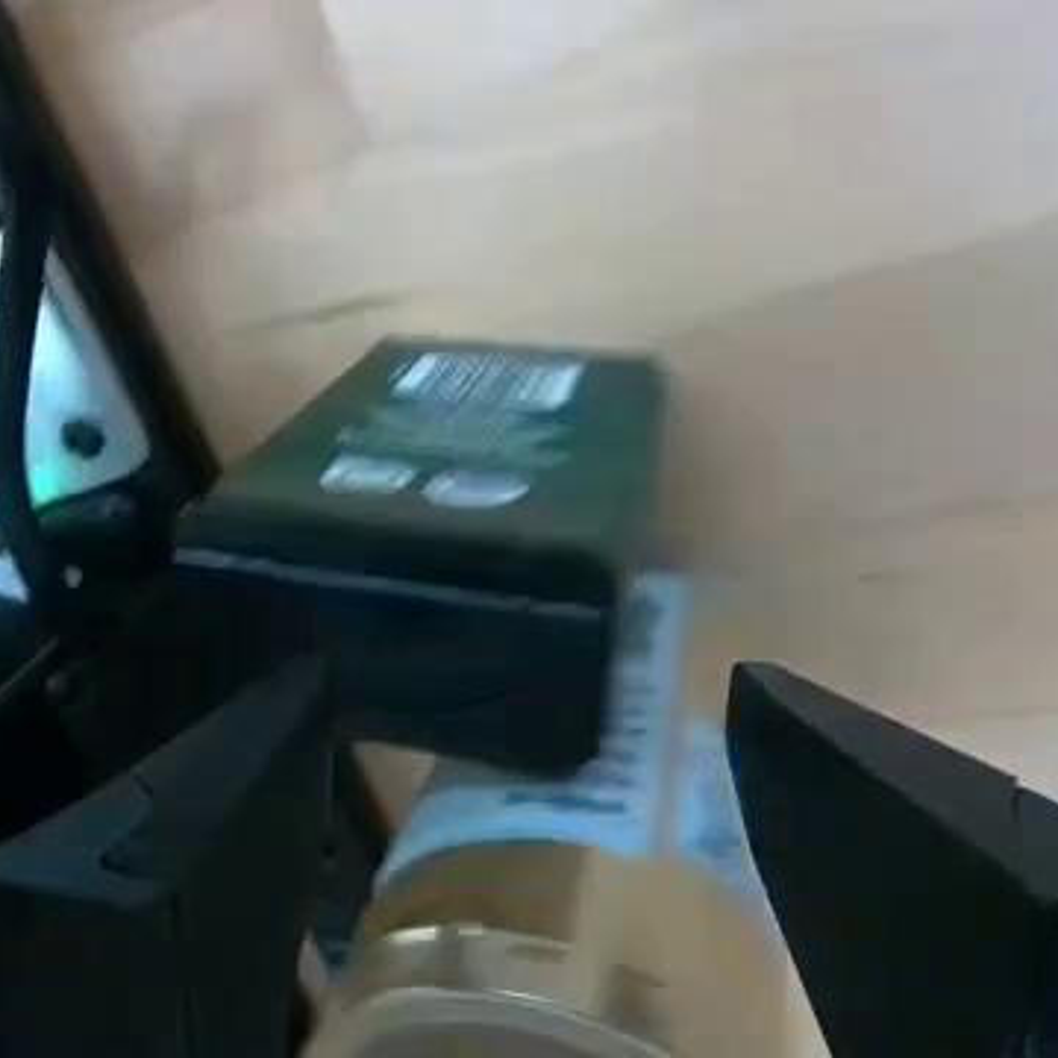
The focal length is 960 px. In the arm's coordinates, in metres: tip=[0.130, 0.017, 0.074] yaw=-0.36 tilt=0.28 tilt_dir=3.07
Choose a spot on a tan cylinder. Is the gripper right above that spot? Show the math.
Tan cylinder: pixel (498, 956)
Going straight down, the gripper lands at: (516, 681)
Error right in the picture ~ 0.003 m
Error up in the picture ~ -0.019 m
Picture right, in the arm's axes = (cos(yaw), sin(yaw)) = (cos(-0.36), sin(-0.36)) = (0.936, -0.352)
Picture up, in the arm's axes = (-sin(yaw), cos(yaw)) = (0.352, 0.936)
Move = error right * picture right + error up * picture up = 0.003 * (0.936, -0.352) + (-0.019) * (0.352, 0.936) = (-0.004, -0.019) m
Goal = tip + move = (0.130, 0.017) + (-0.004, -0.019) = (0.126, -0.002) m
Length of the move = sqrt((-0.004)**2 + (-0.019)**2) = 0.019 m
Lined up (within 0.02 m)? 0.019 < 0.02, so yes
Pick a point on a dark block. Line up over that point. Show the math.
Dark block: pixel (442, 530)
Going straight down, the gripper lands at: (516, 681)
Error right in the picture ~ -0.010 m
Error up in the picture ~ 0.017 m
Picture right, in the arm's axes = (cos(yaw), sin(yaw)) = (cos(-0.36), sin(-0.36)) = (0.936, -0.352)
Picture up, in the arm's axes = (-sin(yaw), cos(yaw)) = (0.352, 0.936)
Move = error right * picture right + error up * picture up = -0.010 * (0.936, -0.352) + 0.017 * (0.352, 0.936) = (-0.003, 0.019) m
Goal = tip + move = (0.130, 0.017) + (-0.003, 0.019) = (0.127, 0.036) m
Length of the move = sqrt((-0.003)**2 + 0.019**2) = 0.019 m
Lined up before the move (within 0.02 m)? 0.019 < 0.02, so yes
